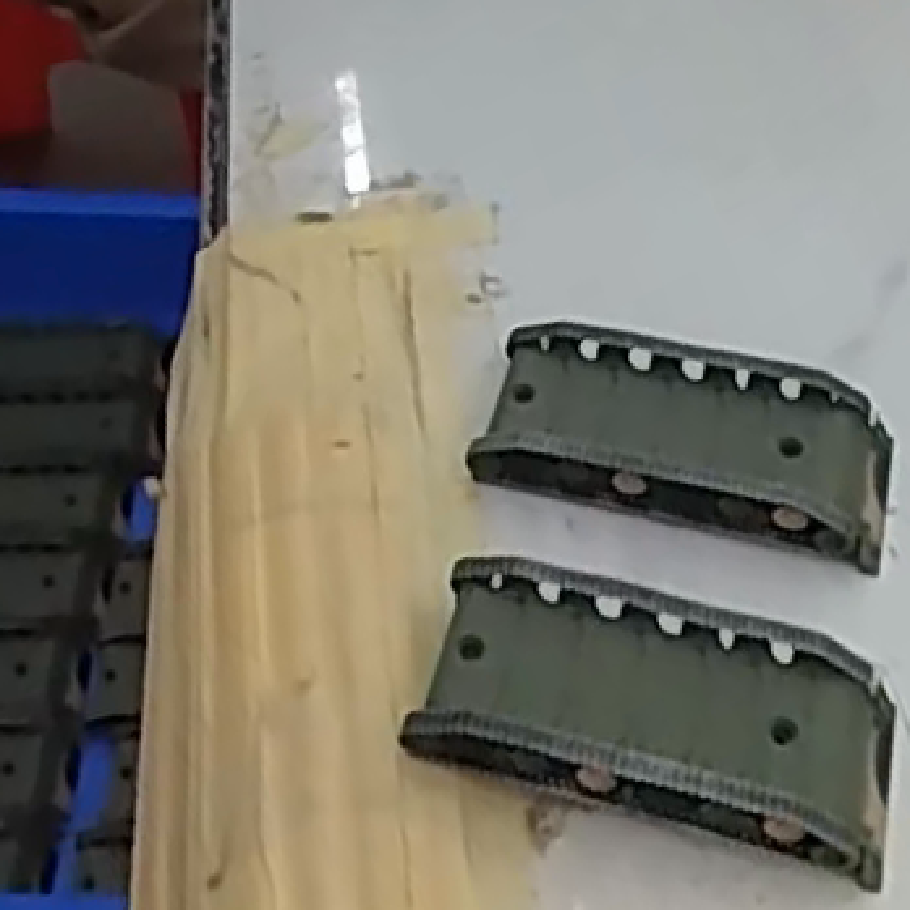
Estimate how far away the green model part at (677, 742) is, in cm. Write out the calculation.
Endpoints: (441, 645), (892, 776)
Physical span ~ 9.7 cm
Span in pixels = sqrt((892 - 441)**2 + (776 - 645)**2) = 470 px
Focal length ~ 1520 px
Distance from the camera = focal length * physical span / span in pixels = 1520 * 9.7 / 470 = 31.4 cm
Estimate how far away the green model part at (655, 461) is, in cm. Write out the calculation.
Endpoints: (497, 392), (889, 482)
Physical span ~ 9.8 cm
Span in pixels = sqrt((889 - 497)**2 + (482 - 392)**2) = 402 px
Distance from the camera = focal length * physical span / span in pixels = 1520 * 9.8 / 402 = 37.1 cm
